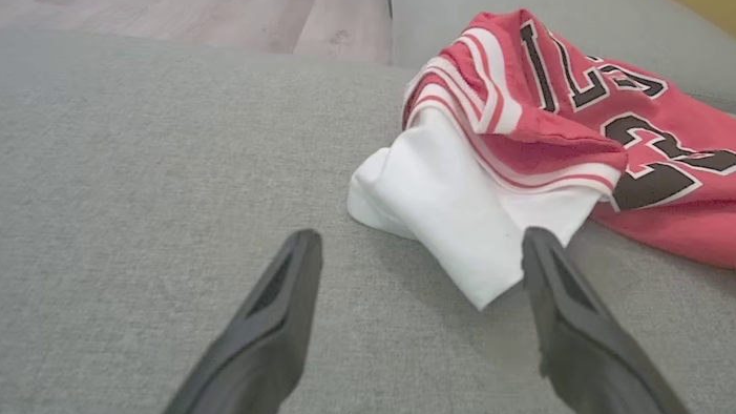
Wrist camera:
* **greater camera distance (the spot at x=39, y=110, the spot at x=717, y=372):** the spot at x=39, y=110
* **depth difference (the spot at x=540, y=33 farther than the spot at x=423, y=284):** 7.3 centimetres
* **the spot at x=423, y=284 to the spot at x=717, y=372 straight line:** 12.5 centimetres
